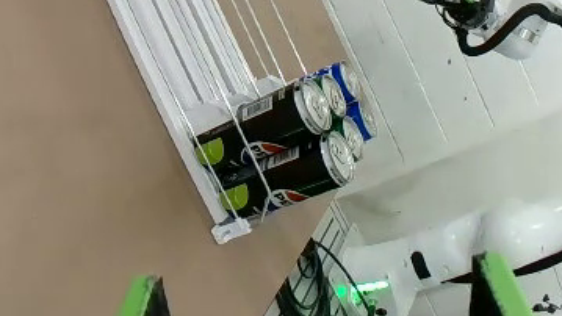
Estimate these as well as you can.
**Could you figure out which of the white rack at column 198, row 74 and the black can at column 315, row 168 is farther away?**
the white rack

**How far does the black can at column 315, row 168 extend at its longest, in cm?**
about 13.8 cm

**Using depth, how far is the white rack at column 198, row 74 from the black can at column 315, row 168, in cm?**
about 19.4 cm

